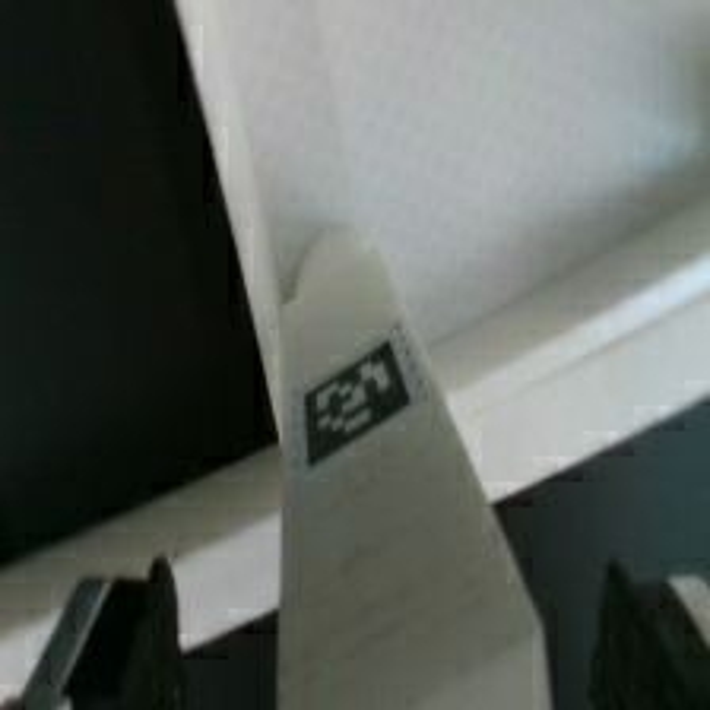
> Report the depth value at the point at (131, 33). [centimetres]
15.8cm
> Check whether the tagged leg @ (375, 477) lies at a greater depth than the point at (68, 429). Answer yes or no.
no
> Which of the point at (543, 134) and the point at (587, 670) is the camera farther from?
the point at (587, 670)
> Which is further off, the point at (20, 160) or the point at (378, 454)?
the point at (20, 160)
